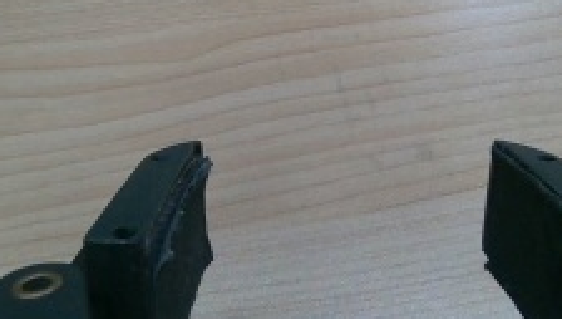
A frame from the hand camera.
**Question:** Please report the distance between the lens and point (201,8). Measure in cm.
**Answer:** ~20.7 cm

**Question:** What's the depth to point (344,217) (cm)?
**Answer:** ~16.0 cm

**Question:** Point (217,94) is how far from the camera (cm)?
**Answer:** ~18.5 cm

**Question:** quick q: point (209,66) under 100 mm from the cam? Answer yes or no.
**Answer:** No

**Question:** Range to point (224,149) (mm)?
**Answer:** ~173 mm

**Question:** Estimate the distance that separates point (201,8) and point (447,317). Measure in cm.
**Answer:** ~13.9 cm

